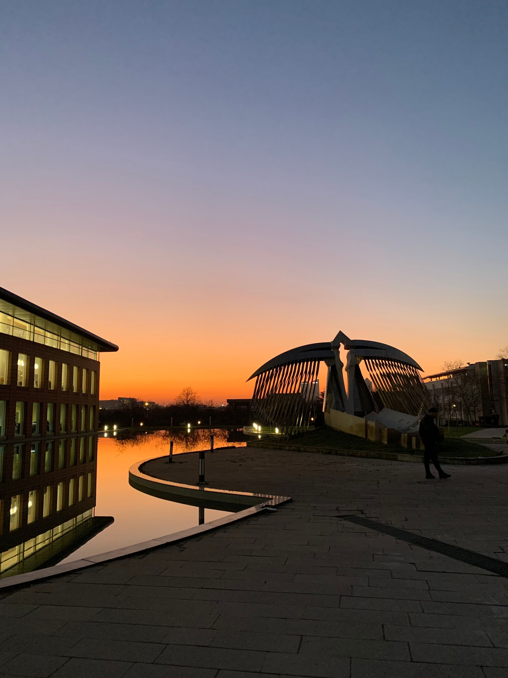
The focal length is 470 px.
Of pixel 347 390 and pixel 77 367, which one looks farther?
pixel 77 367

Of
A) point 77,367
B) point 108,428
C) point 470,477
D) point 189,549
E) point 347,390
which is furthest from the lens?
point 108,428

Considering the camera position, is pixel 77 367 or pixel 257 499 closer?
pixel 257 499

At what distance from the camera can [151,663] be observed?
259 cm

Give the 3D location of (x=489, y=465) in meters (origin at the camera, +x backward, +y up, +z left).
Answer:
(-13.46, -3.66, -6.80)

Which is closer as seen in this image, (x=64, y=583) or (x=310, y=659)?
(x=310, y=659)

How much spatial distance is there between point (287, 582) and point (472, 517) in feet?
12.5

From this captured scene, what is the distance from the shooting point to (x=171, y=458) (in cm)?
1606

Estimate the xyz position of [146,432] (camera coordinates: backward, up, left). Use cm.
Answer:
(-5156, -1029, 1189)

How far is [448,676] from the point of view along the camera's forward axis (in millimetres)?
2412

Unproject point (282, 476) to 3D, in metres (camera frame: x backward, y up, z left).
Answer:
(-11.63, -3.43, -0.71)

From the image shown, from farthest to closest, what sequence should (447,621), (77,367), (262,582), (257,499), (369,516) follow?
(77,367)
(257,499)
(369,516)
(262,582)
(447,621)

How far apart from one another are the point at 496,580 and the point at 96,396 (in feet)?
128

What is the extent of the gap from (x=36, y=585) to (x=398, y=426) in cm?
2109

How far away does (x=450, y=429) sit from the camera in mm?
37812

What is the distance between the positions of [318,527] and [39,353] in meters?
26.0

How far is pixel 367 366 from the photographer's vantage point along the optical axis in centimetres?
2742

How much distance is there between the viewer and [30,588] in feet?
12.6

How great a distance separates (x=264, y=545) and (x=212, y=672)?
108 inches

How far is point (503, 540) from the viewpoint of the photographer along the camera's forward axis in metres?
5.28

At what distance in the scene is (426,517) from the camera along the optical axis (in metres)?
6.54

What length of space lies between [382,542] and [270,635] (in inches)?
107

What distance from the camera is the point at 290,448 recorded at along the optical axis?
21.8m
